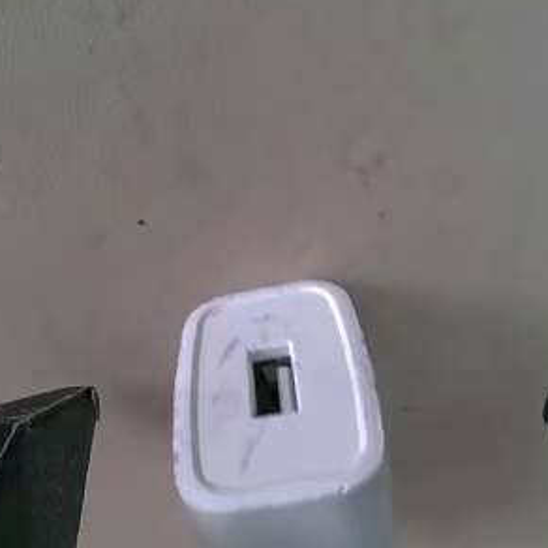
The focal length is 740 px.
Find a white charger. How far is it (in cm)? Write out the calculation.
Location: (278, 434)
Endpoints: (194, 520), (389, 492)
Size in pixels = √((389 − 194)² + (520 − 492)²) = 197 px
Physical size ≈ 2.4 cm
Distance = focal length × physical size ÷ size in pixels = 740 × 2.4 ÷ 197 = 9.0 cm
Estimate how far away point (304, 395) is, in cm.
9.2
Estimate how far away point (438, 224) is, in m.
0.113
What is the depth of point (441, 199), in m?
0.111
